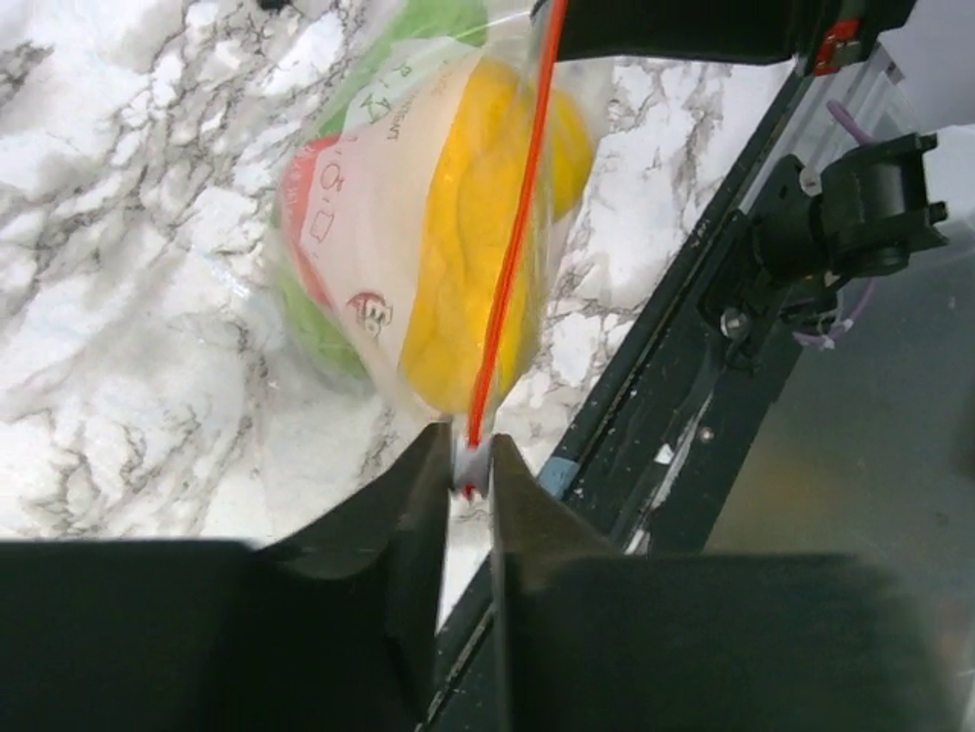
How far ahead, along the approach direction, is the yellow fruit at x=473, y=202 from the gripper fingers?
70 mm
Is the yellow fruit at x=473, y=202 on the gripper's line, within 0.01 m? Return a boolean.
false
